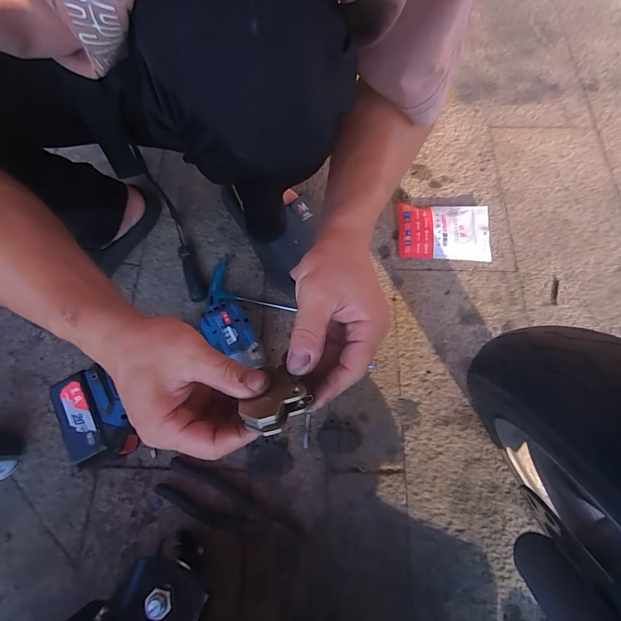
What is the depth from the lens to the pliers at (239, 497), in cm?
44.6
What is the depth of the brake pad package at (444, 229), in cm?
58.8
